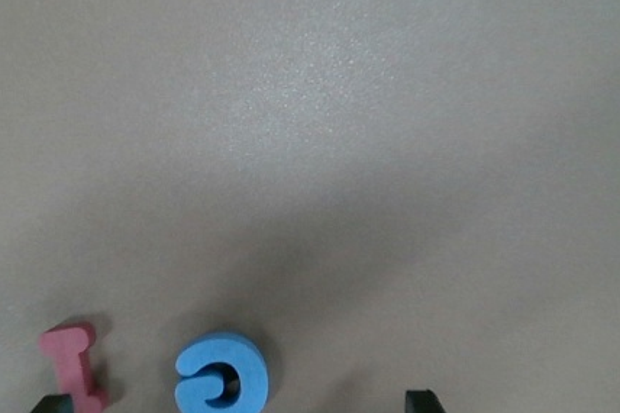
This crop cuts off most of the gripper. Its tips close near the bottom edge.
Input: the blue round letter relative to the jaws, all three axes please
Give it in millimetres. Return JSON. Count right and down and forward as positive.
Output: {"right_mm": -10, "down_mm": -5, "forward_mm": 22}
